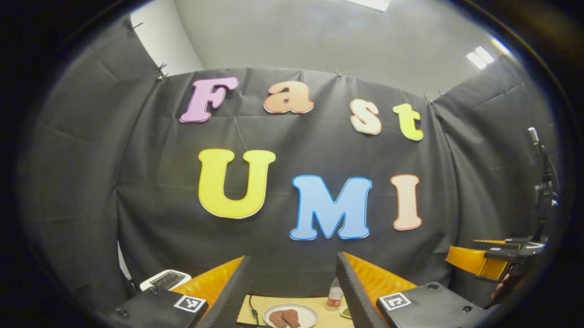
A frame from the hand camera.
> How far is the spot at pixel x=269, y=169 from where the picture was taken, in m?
0.776 metres
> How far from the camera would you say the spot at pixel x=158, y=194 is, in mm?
685 millimetres
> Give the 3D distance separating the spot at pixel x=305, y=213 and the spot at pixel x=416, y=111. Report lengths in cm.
106.6 centimetres
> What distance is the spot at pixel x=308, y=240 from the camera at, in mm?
702 millimetres
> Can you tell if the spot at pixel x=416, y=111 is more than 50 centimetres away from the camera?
Yes
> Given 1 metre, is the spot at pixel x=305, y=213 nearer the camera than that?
Yes
